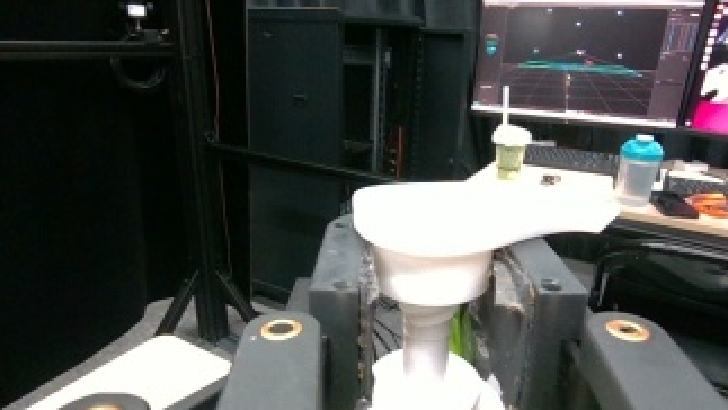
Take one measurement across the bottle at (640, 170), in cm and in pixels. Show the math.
Real size: about 8.0 cm
Edge pixels: (618, 167), (655, 173)
Size in the image = sqrt((655 - 618)^2 + (173 - 167)^2) = 37 px
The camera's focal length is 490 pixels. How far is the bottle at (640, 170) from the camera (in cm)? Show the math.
Depth = focal length * real size / size in the image = 490 * 8.0 / 37 = 105.9 cm
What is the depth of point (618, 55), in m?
1.38
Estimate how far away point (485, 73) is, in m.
1.55
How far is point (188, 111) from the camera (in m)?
1.48
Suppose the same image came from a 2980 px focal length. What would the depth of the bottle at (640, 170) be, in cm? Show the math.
Depth = focal length * real size / size in the image = 2980 * 8.0 / 37 = 644.3 cm
